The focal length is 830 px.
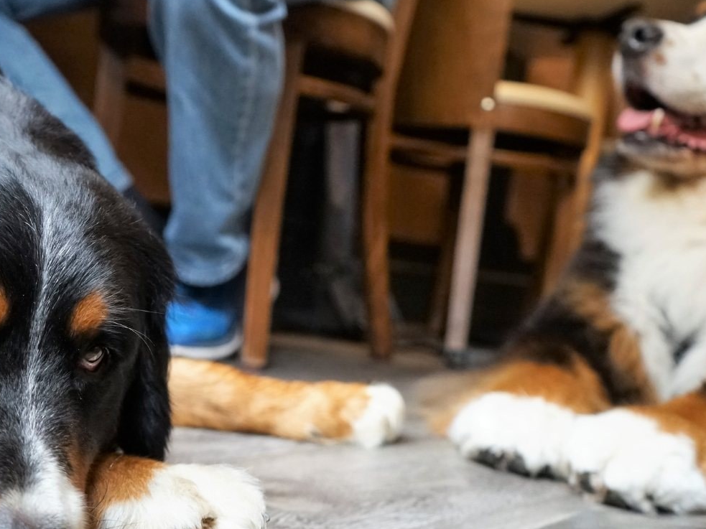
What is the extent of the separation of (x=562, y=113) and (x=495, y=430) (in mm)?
2104

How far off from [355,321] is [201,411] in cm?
244

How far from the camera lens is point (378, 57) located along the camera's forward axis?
2682 mm

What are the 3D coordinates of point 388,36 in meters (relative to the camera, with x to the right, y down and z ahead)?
(0.12, -0.74, 2.70)

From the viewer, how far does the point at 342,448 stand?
1.68m

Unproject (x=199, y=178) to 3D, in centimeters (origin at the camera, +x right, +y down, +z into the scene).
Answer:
(-42, -23, 224)

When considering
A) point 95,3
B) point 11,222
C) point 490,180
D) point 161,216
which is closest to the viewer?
point 11,222

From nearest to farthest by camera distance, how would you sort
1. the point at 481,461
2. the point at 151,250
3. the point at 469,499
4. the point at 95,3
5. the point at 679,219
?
the point at 151,250, the point at 469,499, the point at 481,461, the point at 679,219, the point at 95,3

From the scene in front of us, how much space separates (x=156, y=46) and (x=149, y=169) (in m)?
1.62

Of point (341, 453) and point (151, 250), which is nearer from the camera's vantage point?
point (151, 250)

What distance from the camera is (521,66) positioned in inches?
203

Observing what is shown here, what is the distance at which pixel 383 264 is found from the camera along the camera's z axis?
3123 millimetres

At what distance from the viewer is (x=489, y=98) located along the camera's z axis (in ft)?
10.7

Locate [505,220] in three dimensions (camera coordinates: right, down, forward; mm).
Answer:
(964, -277, 5256)

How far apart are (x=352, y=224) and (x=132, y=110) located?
1.20m

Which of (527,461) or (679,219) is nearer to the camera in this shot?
(527,461)

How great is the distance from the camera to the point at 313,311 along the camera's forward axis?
421cm

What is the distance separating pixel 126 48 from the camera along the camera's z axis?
2656 millimetres

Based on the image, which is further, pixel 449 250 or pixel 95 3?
pixel 449 250

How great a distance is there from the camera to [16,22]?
7.99 feet

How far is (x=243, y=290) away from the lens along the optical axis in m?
2.57

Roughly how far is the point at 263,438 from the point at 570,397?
0.67 m

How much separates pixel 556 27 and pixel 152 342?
4081mm
